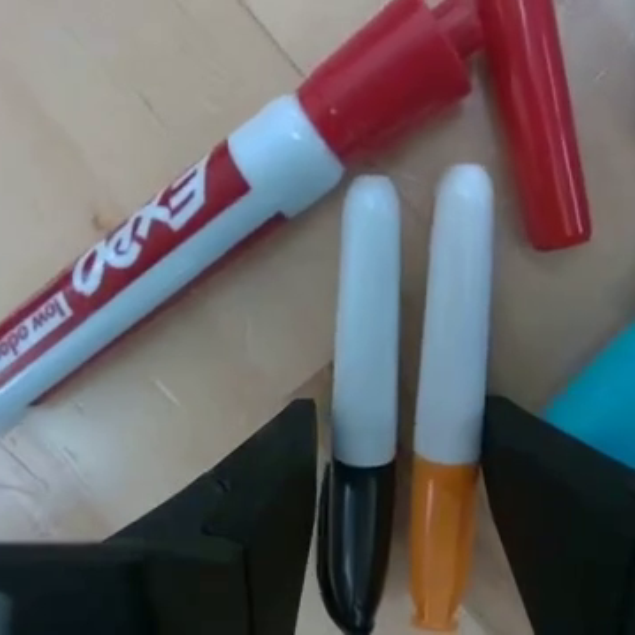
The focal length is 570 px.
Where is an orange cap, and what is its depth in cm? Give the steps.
Location: (441, 540)
Edge pixels: (412, 542), (472, 544)
Size in pixels = √((472 − 412)² + (544 − 542)²) = 60 px
Actual size ≈ 1.1 cm
Depth = focal length × actual size / size in pixels = 570 × 1.1 / 60 = 10.4 cm
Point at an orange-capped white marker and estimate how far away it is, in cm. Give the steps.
Location: (457, 313)
Edge pixels: (417, 394), (483, 400)
Size in pixels = √((483 − 417)² + (400 − 394)²) = 66 px
Actual size ≈ 1.1 cm
Depth = focal length × actual size / size in pixels = 570 × 1.1 / 66 = 9.5 cm
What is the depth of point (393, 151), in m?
0.099
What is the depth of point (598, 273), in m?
0.097
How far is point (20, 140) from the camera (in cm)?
11.3
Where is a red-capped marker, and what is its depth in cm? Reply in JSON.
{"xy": [547, 174], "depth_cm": 8.9}
